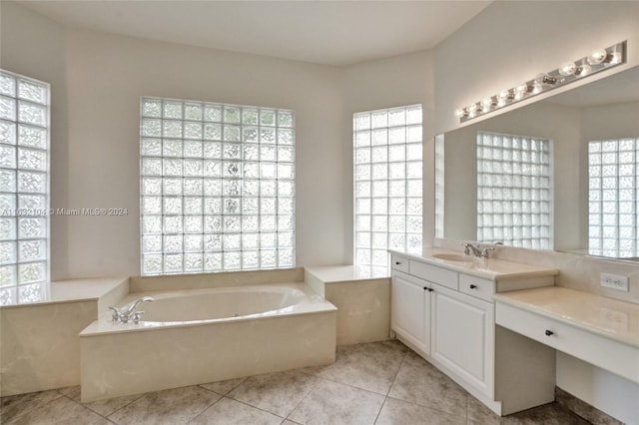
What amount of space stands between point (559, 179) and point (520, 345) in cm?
103

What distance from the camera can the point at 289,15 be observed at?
2389 millimetres

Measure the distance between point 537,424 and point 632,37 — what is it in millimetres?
2100

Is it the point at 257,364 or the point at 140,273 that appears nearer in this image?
the point at 257,364

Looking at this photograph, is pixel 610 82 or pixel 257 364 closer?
pixel 610 82

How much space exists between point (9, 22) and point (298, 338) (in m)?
3.33

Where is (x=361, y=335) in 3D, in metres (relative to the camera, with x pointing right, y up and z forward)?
(0.39, -1.12, 2.65)

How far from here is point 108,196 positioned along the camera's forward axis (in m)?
2.66

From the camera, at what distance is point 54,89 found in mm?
2506

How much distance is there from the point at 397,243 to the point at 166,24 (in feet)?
9.76

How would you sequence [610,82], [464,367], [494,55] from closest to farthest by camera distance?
[610,82] < [464,367] < [494,55]

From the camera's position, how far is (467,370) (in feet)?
6.04

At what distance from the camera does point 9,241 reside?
2.31 metres

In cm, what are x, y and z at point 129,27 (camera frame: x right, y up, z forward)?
(-167, 162, 255)

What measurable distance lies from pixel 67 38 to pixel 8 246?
6.02ft

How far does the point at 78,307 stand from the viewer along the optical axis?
2.05 m

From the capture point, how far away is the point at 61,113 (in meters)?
2.53

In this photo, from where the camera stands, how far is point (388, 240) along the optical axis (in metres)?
3.15

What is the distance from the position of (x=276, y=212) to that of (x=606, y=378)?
269cm

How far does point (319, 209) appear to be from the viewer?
3.22 metres

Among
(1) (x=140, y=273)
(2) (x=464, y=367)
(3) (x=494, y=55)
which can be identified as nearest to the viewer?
(2) (x=464, y=367)

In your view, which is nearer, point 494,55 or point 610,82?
point 610,82

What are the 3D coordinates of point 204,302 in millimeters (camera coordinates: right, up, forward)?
(-1073, -840, 2711)
